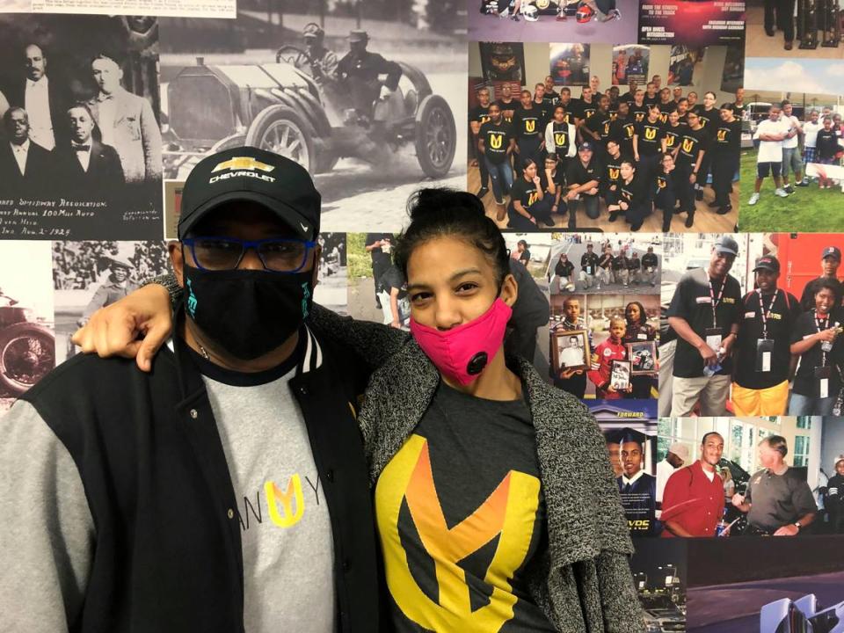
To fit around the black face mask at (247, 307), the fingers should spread 14.5 cm.
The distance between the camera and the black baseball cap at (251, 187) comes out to 79.4 cm.
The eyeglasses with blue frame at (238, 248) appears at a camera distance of 81.9 cm.
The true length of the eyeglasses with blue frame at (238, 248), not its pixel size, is 14.8 cm.
